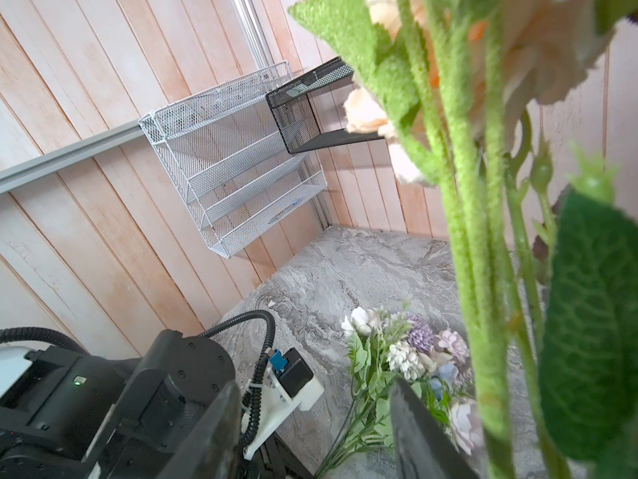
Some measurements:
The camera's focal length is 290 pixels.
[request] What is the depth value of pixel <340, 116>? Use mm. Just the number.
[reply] 702
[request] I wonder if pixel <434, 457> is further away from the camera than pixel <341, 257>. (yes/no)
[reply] No.
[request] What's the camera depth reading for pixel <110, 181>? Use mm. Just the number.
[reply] 594
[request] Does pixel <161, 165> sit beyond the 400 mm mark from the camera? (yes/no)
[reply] Yes.
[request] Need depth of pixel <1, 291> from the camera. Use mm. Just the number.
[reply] 514
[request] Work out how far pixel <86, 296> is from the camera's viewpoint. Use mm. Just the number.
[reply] 593
